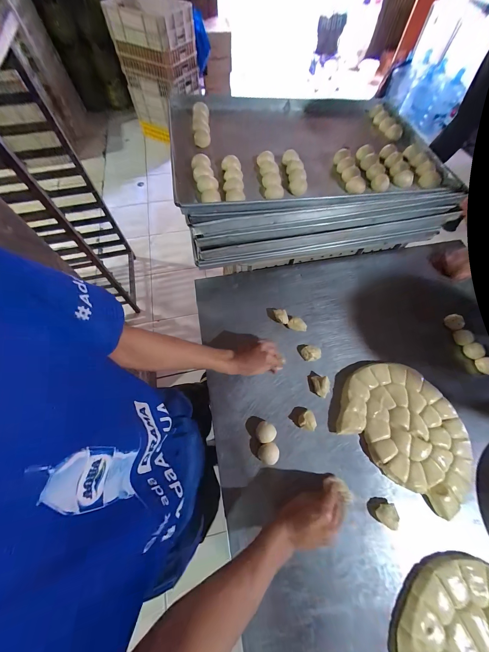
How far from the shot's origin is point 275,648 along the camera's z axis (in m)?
0.382

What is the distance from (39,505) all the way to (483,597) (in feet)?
2.304

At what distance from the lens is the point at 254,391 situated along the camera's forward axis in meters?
0.552

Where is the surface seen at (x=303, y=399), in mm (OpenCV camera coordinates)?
(143, 177, 558)

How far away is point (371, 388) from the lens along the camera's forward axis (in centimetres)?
54.6

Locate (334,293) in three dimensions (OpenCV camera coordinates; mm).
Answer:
(263, -94, 670)

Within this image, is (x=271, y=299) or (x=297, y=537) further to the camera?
(x=271, y=299)

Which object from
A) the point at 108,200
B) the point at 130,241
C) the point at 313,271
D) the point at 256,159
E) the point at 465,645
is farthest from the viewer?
the point at 108,200

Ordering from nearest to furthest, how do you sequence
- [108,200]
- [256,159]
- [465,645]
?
[465,645] < [256,159] < [108,200]

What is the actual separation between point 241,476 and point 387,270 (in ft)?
2.319

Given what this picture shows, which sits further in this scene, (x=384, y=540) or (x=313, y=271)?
(x=313, y=271)

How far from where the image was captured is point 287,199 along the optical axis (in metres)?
0.528

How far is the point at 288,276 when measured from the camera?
697mm

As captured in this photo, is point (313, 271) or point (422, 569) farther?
point (313, 271)

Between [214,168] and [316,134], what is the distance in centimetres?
36.3

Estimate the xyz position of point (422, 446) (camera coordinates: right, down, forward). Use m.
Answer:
(0.379, 0.256, 0.490)

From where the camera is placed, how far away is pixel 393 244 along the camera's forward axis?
73.5cm

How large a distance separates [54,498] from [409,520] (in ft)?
1.969

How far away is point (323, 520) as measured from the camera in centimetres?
37.8

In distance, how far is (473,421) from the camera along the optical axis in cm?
54.5

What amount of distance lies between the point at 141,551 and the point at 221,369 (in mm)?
295

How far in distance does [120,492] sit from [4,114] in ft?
5.326

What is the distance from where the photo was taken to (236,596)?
0.304 m
